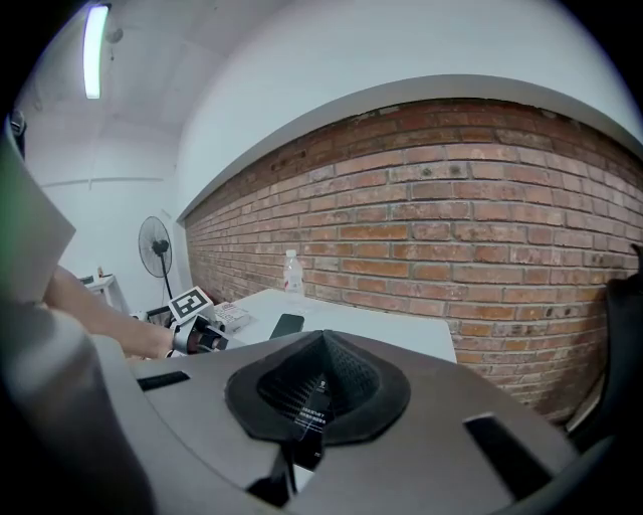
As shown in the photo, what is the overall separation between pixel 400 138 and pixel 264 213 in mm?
684

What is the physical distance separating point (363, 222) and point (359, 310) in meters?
0.31

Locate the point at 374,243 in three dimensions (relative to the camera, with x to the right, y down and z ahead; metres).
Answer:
(0.169, -0.040, 0.481)

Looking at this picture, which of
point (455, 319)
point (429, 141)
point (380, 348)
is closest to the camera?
point (380, 348)

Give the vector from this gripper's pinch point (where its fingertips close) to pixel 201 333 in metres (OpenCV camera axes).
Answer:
(-0.183, 0.068, 0.079)

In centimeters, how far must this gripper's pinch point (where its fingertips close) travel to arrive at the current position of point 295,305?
41.5

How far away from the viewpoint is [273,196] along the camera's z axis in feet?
2.31

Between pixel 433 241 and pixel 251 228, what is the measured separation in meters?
0.88

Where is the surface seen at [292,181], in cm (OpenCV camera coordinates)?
(-13.1, -33.0, 62.8)

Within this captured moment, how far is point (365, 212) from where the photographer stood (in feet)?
1.58

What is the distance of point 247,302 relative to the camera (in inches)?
24.59

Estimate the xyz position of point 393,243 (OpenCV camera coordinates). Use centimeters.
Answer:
(22.1, -3.8, 44.9)

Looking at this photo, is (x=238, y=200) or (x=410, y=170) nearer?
(x=410, y=170)

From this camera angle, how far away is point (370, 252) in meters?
0.49

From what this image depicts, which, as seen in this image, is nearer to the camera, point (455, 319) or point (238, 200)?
point (455, 319)

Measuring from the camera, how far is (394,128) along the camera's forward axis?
37.9 centimetres

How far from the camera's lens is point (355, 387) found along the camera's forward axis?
0.07 metres

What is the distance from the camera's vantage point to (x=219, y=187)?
3.403 feet

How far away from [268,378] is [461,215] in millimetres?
524

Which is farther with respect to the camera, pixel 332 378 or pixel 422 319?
pixel 422 319

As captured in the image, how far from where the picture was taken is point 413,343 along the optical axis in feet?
1.05

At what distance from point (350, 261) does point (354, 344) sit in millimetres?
458

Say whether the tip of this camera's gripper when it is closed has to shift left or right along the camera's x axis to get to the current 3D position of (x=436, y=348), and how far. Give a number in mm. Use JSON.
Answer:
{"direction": "right", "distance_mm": 284}

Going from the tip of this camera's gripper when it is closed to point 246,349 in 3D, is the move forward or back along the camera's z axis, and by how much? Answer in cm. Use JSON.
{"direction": "back", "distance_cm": 3.1}

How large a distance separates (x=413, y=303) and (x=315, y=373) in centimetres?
45.9

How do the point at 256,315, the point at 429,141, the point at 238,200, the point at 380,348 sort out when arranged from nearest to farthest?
the point at 380,348 → the point at 429,141 → the point at 256,315 → the point at 238,200

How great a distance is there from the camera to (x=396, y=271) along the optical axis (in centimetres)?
45.3
